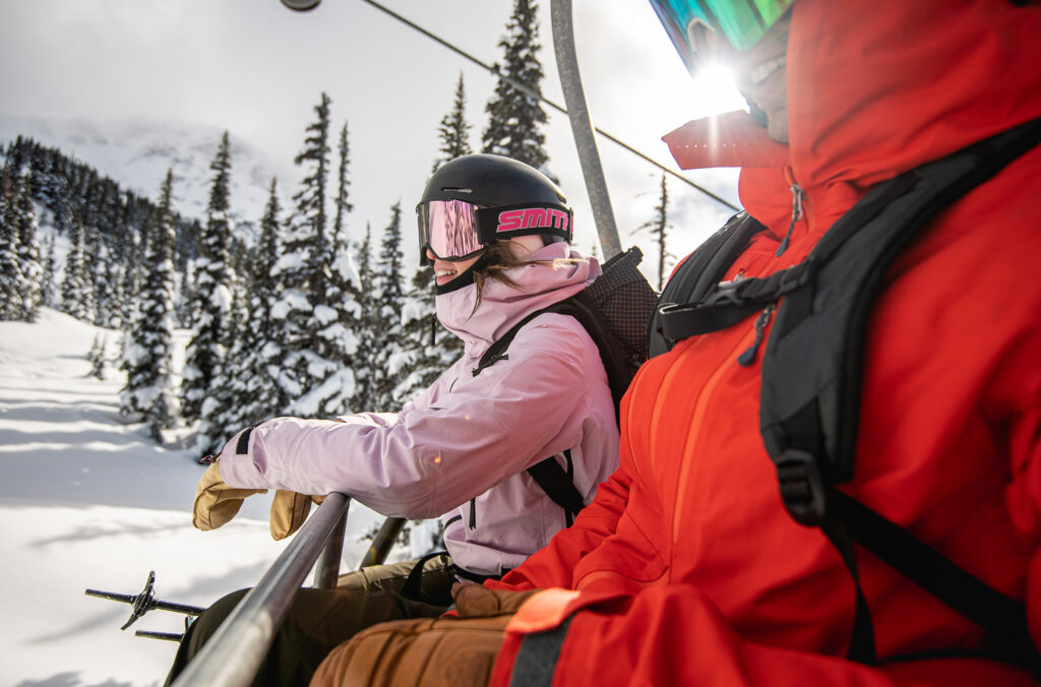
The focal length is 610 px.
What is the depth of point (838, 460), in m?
0.44
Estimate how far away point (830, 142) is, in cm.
51.2
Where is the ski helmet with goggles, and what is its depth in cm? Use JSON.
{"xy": [488, 207], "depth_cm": 110.3}
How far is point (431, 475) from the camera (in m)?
0.76
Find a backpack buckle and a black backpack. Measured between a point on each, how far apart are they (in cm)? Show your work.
Backpack buckle: at (801, 486), depth ≈ 44.2 cm
Black backpack: at (614, 342), depth ≈ 101.0 cm
Difference across the image ≈ 11.5 cm
Depth difference = 101.0 - 44.2 = 56.8 cm
Straight-line distance = sqrt(difference across the image^2 + depth difference^2) = sqrt(11.5^2 + 56.8^2) = 58.0 cm
